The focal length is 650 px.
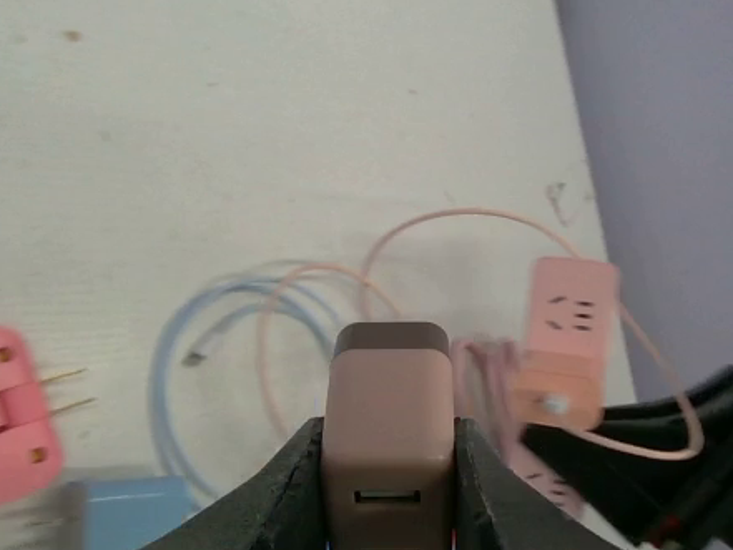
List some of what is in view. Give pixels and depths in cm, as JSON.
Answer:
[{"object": "brown charger", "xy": [388, 449], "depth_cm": 11.8}]

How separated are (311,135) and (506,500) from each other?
1.132 ft

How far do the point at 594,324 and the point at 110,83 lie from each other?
0.27 m

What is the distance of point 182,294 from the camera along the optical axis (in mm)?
326

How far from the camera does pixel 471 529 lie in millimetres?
83

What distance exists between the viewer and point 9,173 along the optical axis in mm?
286

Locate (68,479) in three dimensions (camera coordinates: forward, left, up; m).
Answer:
(0.270, 0.121, -0.084)

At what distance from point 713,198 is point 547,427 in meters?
0.46

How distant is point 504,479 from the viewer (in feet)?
0.33

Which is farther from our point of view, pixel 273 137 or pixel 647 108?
pixel 647 108

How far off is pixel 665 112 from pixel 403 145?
1.255 ft

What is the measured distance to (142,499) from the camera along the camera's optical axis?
26.1cm

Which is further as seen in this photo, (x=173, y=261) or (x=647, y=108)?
(x=647, y=108)

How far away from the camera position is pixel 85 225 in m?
0.30

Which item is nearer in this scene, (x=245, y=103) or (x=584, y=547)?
(x=584, y=547)

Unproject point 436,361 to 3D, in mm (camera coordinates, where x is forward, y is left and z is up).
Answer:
(137, -15, -19)

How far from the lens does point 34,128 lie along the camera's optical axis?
0.30m

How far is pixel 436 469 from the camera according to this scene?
0.382ft
